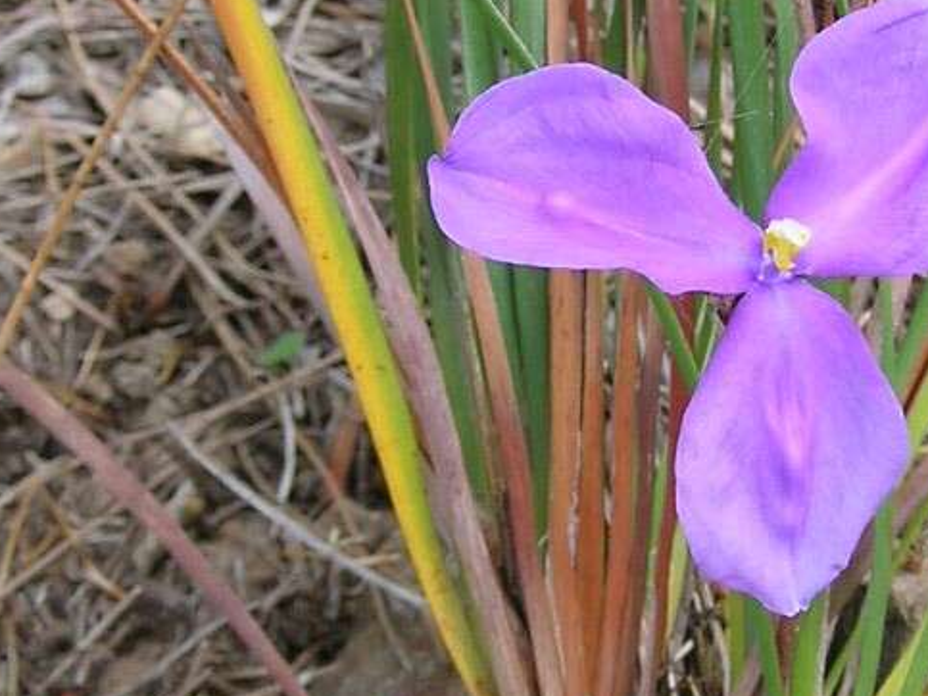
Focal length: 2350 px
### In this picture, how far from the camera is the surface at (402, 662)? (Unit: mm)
About 337 mm.

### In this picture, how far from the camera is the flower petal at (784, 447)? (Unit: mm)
About 210 mm.

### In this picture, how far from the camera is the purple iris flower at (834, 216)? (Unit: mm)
About 217 mm.

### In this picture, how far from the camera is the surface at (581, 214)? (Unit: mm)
About 209 mm.

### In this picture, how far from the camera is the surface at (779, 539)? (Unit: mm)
About 208 mm.

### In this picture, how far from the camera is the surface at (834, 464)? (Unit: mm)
About 209 mm.

